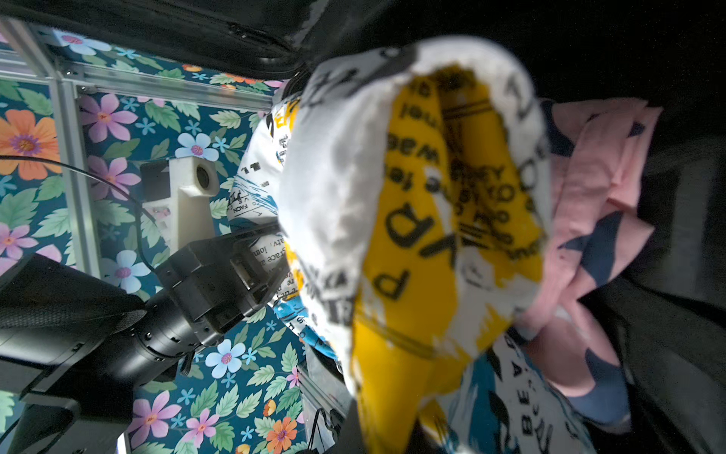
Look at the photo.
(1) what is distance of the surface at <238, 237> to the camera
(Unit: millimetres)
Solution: The camera is 209 millimetres from the surface at <238, 237>.
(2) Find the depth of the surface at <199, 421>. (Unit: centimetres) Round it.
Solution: I'd say 63 centimetres.
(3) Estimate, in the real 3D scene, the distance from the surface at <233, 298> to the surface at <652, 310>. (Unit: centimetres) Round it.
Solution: Looks like 25 centimetres.
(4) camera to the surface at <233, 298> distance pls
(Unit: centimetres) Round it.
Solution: I'd say 19 centimetres.
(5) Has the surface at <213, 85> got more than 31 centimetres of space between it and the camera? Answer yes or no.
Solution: Yes.
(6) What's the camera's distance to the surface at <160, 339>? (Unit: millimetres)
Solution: The depth is 182 millimetres.
